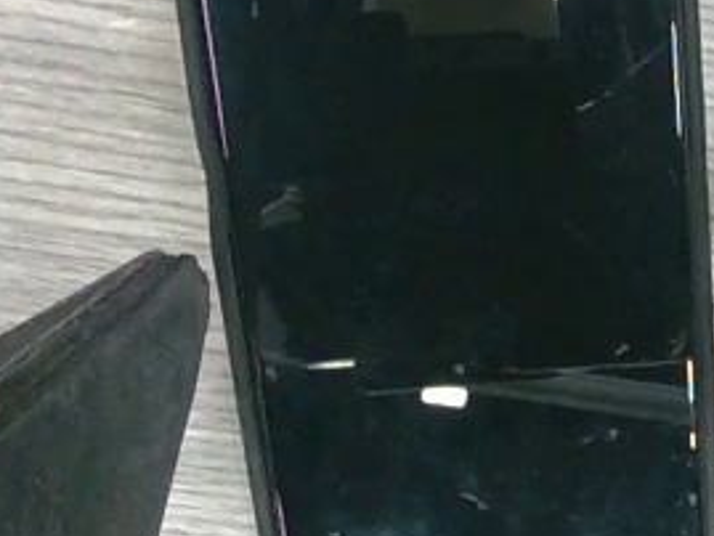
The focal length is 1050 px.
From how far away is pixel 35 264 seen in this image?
17.7cm

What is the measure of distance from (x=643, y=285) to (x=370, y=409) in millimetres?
48

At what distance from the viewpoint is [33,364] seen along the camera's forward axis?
105mm

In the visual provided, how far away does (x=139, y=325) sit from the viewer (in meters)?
0.129

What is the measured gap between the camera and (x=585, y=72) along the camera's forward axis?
153mm

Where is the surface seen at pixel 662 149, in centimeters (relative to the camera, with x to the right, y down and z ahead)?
(4.7, -1.8, 15.7)

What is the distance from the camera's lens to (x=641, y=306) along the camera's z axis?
16.5 cm

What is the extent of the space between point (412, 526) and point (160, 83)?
0.271ft

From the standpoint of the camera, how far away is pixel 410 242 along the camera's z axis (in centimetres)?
16.3

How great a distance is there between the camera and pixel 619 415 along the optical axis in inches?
6.72

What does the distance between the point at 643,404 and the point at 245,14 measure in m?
0.088

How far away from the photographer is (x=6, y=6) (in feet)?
0.538

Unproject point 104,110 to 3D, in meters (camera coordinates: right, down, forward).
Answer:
(-0.039, -0.025, 0.168)

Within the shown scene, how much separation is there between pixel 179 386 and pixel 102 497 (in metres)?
0.026

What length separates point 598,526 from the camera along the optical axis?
0.580 feet

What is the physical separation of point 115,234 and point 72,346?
66mm

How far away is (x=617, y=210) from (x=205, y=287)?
0.063 metres

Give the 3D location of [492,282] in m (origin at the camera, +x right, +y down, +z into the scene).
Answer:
(0.022, 0.002, 0.165)
